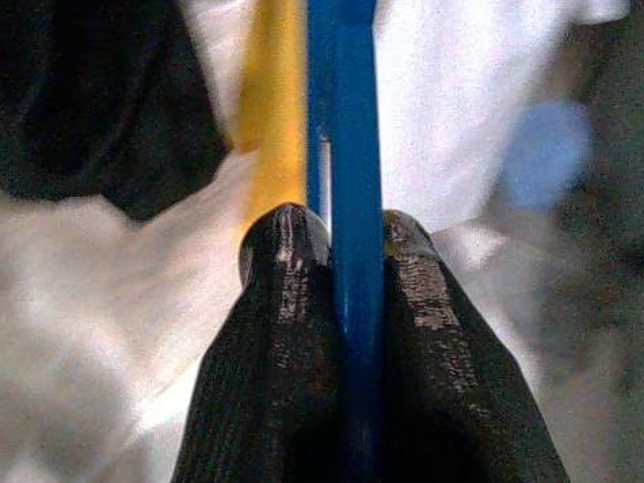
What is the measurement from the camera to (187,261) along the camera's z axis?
2.886 feet

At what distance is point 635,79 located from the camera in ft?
2.91

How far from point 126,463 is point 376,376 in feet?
2.54

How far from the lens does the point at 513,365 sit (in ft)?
0.21

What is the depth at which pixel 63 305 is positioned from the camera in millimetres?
825

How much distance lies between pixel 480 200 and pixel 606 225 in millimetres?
248

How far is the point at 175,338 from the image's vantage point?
820 mm

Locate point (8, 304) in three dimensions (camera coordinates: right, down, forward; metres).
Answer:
(-0.481, 0.097, 0.817)

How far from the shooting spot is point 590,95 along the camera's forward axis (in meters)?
1.04

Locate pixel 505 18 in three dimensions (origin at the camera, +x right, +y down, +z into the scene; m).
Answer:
(0.183, -0.223, 0.541)

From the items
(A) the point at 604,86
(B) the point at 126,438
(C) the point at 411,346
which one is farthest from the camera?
(A) the point at 604,86

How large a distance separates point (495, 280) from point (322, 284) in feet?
2.90

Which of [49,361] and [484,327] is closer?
[484,327]

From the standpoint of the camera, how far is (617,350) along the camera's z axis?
86.9 cm

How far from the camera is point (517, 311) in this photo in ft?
2.90

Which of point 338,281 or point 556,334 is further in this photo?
point 556,334

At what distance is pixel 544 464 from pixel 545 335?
884 mm

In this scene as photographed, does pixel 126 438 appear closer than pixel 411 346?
No

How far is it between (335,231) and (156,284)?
0.83 metres

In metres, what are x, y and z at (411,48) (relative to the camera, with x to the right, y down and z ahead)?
(0.080, -0.174, 0.487)

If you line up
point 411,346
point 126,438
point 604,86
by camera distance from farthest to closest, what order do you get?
1. point 604,86
2. point 126,438
3. point 411,346

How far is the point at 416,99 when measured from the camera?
0.55 meters

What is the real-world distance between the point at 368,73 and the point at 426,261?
0.03 meters
